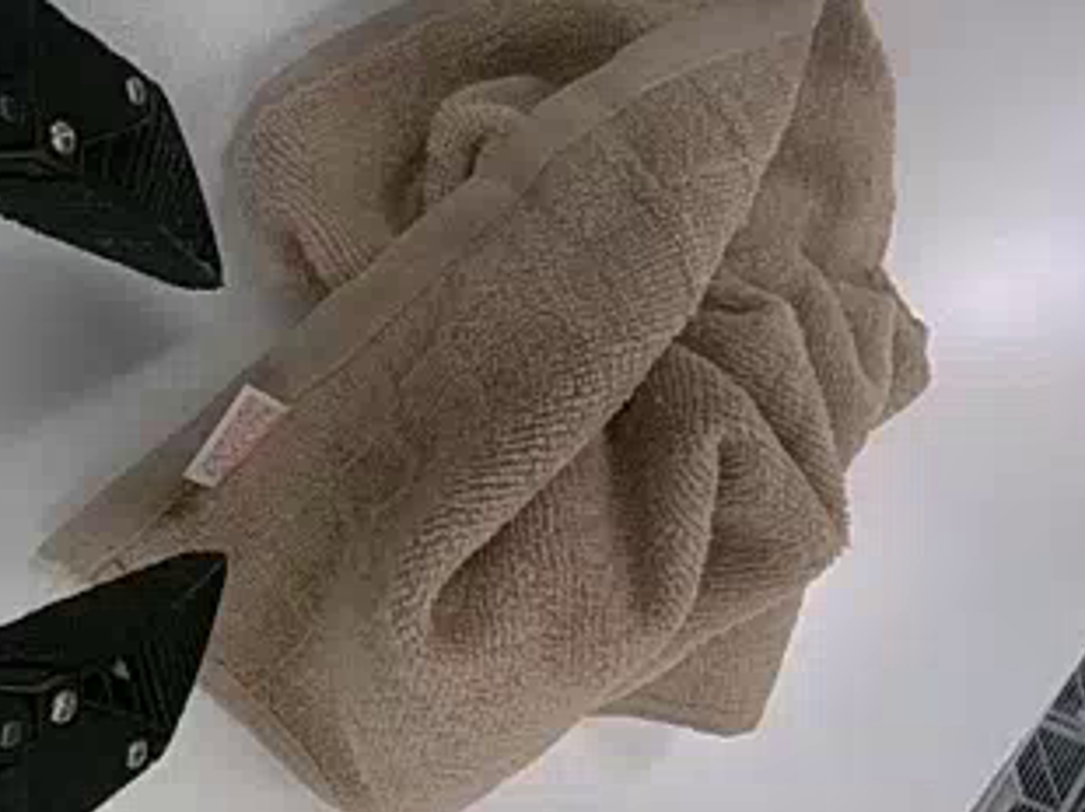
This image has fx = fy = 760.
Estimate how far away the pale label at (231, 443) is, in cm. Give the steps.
True size ≈ 3.0 cm
Endpoints: (203, 484), (268, 393)
Size in the image = √((268 - 203)² + (484 - 393)²) = 112 px
Distance = focal length × true size / size in the image = 760 × 3.0 / 112 = 20.4 cm
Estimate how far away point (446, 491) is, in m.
0.158
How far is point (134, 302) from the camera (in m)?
0.187
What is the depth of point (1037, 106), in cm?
40.0
